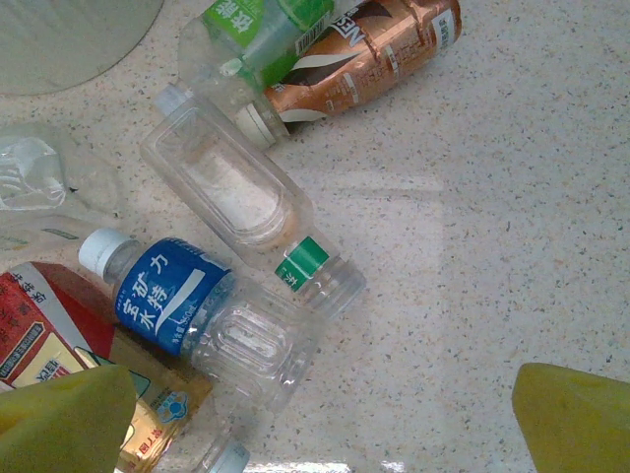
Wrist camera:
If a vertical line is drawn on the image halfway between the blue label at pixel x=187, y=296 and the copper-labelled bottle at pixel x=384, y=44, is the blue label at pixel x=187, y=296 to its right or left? left
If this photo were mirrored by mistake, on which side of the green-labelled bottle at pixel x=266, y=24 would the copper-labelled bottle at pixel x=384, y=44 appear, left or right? left
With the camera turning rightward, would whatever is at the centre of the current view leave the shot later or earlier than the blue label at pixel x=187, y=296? later
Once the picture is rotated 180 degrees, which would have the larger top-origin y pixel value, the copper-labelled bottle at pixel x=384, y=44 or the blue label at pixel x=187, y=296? the copper-labelled bottle
